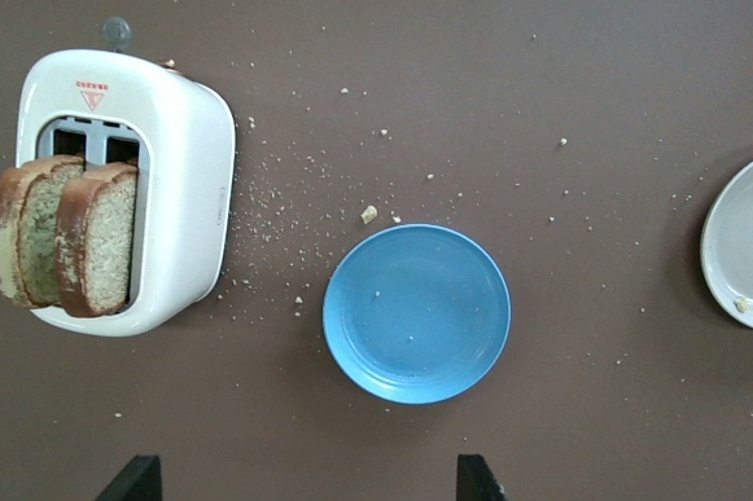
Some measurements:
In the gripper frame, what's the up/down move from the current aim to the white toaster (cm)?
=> Up 16.8cm
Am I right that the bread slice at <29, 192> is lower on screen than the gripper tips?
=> No
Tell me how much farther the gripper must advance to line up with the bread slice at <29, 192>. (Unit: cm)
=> 17.0cm
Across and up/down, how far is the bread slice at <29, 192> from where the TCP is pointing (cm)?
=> Left 19.4cm; up 10.3cm
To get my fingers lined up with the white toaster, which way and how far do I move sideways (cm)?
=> Left 16.0cm
